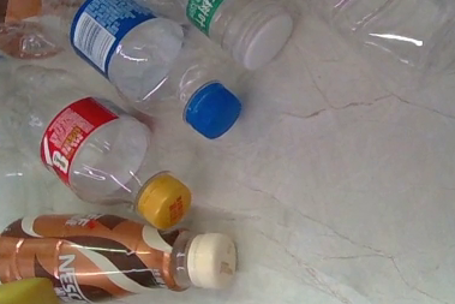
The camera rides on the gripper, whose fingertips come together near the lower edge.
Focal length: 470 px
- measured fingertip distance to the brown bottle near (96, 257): 9.0 inches
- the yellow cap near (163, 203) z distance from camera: 10.8 inches
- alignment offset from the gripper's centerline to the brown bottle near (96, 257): left by 4.4 inches and down by 5.0 inches
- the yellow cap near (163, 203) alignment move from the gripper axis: left by 2.7 inches and down by 3.5 inches
